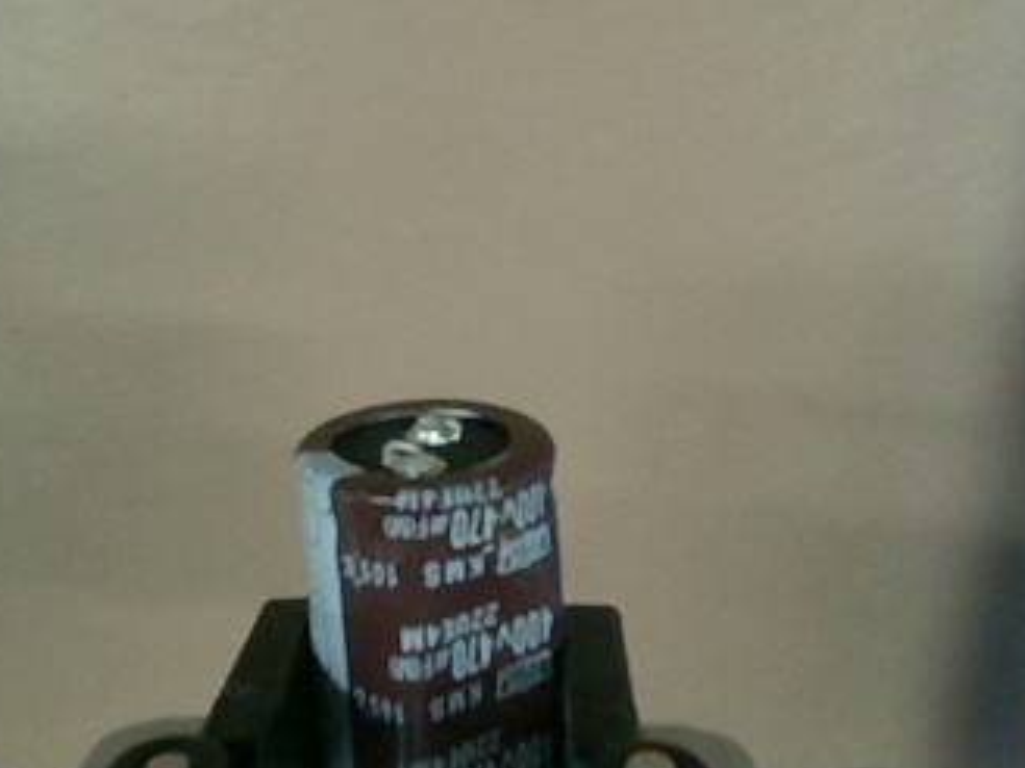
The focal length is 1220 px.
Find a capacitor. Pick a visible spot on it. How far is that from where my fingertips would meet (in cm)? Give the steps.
Where the fingertips would meet: at (437, 714), depth ≈ 16.4 cm
Capacitor: at (429, 526), depth ≈ 12.9 cm
Ahead = object depth − fingertip depth = 12.9 − 16.4 = -3.5 cm
Right of the fingertips ≈ 0.1 cm
Down from the fingertips ≈ -3.4 cm
Straight-line distance = √(ahead² + right² + down²) = √((-3.5)² + 0.1² + (-3.4)²) = 4.9 cm
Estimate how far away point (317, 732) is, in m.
0.149
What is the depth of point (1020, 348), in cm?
27.6
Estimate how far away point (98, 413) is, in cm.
28.5
